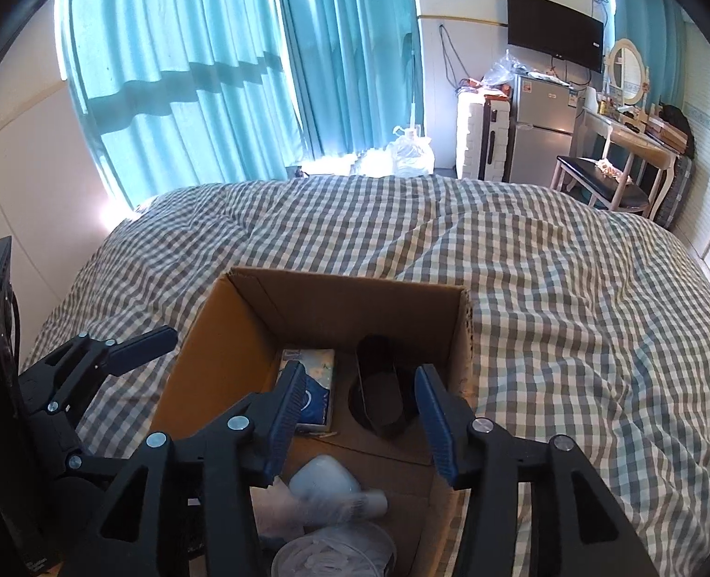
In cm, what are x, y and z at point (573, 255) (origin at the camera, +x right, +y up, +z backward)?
(28.6, 4.6, -29.6)

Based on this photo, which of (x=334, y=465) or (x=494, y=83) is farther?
(x=494, y=83)

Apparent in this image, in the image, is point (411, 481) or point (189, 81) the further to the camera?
point (189, 81)

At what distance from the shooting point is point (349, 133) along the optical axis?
201.2cm

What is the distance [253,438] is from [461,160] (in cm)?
193.2

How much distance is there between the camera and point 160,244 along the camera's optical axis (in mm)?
392

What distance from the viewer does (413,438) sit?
8.21 inches

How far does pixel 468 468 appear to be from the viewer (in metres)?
0.06

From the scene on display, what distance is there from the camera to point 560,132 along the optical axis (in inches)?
47.59

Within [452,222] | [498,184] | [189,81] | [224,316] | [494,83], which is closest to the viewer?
[224,316]

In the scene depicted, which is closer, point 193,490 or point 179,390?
point 193,490

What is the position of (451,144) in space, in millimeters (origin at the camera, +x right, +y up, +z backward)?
(698, 1062, -1834)

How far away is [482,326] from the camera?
260 mm

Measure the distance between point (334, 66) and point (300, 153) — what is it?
0.74 m

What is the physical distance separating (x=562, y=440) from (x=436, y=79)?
211.4cm

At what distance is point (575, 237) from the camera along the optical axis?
31.6 cm

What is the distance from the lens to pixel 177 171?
0.94 metres

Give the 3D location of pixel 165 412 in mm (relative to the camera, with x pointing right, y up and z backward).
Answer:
(-132, -85, -154)

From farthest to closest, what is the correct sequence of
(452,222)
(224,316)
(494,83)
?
(494,83) > (452,222) > (224,316)

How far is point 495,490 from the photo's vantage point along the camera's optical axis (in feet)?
0.16

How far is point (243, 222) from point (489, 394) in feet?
1.45

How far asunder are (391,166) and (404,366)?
1.44 metres

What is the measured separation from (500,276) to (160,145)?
47.70 inches
